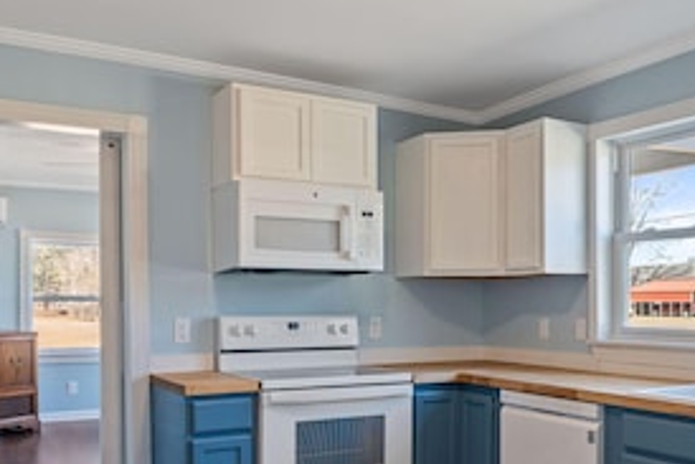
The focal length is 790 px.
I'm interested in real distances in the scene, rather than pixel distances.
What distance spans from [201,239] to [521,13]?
5.72 feet

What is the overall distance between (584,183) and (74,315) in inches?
235

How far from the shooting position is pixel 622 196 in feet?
12.4

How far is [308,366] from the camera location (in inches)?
153

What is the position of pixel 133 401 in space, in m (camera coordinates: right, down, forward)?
(-0.95, 0.77, 3.59)

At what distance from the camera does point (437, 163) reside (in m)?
4.10

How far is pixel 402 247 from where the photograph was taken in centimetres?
424

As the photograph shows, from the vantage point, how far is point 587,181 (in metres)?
3.82

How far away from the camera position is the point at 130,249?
12.0 feet

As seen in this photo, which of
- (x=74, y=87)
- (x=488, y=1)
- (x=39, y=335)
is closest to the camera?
(x=488, y=1)

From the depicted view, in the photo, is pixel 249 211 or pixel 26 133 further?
pixel 26 133

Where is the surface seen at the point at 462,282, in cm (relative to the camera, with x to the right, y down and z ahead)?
(67, 30, 449)

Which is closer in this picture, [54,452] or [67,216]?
[54,452]

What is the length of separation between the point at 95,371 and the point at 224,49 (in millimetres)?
5398

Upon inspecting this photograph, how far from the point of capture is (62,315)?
26.9 ft

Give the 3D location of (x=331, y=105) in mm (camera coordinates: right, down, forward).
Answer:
(-64, -579, 3831)

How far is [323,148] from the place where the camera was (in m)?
3.79

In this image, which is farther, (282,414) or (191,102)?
(191,102)

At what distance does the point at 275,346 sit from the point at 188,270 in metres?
0.54

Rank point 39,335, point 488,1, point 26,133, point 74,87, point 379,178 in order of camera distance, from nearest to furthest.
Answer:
point 488,1 < point 74,87 < point 379,178 < point 26,133 < point 39,335

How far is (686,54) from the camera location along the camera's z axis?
11.0 ft

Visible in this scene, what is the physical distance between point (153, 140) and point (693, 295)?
2.51 metres

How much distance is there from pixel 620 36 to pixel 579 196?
78cm
